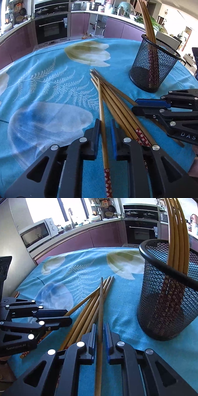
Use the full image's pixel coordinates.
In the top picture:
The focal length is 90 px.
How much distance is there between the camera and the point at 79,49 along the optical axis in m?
0.228

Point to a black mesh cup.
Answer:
[154, 67]

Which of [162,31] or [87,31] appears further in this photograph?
[87,31]

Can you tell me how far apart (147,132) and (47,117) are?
15.1 cm

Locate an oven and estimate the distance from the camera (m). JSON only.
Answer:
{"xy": [51, 29], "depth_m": 1.497}

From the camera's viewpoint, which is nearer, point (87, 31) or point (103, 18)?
point (103, 18)

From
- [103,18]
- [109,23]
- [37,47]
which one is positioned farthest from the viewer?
[37,47]

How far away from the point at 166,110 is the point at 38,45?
2557 mm

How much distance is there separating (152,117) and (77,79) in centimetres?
14.6

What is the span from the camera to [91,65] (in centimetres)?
20.4

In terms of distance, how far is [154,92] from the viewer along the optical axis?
181mm

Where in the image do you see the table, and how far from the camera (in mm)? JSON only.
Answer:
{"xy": [50, 85], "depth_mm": 157}

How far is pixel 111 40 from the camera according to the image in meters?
0.284

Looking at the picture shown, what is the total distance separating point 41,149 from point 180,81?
0.414 metres

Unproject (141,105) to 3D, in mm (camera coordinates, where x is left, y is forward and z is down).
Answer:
(-64, 129, 9)

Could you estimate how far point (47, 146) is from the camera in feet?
0.329

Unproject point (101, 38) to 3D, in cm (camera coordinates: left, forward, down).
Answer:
(-0.4, 27.9, -21.1)

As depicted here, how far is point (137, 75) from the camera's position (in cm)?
17.6

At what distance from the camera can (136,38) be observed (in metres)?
0.719

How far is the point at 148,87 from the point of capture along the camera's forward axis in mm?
172

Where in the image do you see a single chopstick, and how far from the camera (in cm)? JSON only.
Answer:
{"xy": [102, 115], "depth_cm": 13.4}
